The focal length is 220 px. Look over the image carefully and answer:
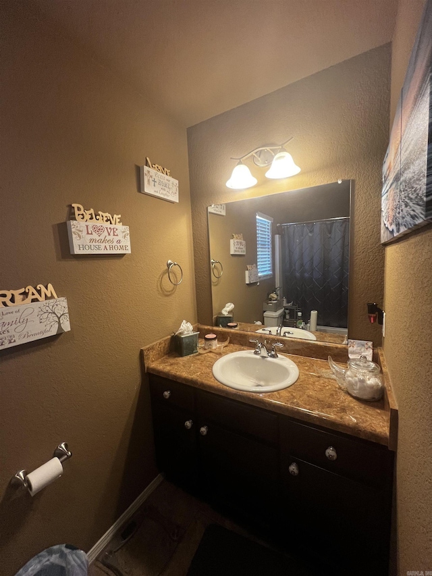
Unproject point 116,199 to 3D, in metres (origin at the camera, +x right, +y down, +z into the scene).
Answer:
(-0.54, -0.48, 1.18)

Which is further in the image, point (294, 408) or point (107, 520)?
point (107, 520)

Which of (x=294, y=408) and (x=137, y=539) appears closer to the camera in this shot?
(x=294, y=408)

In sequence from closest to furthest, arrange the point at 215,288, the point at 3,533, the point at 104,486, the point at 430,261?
the point at 430,261, the point at 3,533, the point at 104,486, the point at 215,288

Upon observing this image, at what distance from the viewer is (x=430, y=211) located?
0.40 meters

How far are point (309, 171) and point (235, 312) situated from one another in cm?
106

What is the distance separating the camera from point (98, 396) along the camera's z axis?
113cm

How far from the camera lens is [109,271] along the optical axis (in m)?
1.16

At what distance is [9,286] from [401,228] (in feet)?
4.37

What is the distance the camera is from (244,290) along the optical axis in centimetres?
166

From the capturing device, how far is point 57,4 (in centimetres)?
84

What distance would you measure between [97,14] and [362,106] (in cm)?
127

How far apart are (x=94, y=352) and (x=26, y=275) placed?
47cm

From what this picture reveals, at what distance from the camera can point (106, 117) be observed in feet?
3.70

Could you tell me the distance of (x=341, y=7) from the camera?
893mm

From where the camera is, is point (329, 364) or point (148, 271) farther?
point (148, 271)

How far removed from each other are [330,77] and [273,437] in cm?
186

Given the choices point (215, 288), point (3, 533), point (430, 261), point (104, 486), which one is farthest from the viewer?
point (215, 288)

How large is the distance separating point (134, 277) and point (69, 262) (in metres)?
0.36

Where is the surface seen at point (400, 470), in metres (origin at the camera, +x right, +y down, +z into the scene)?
(0.58, 0.57, 0.68)

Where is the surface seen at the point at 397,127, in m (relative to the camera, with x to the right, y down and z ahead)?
(0.59, -0.52, 0.71)

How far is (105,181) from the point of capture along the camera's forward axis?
113cm

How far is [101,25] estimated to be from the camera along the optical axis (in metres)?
0.93
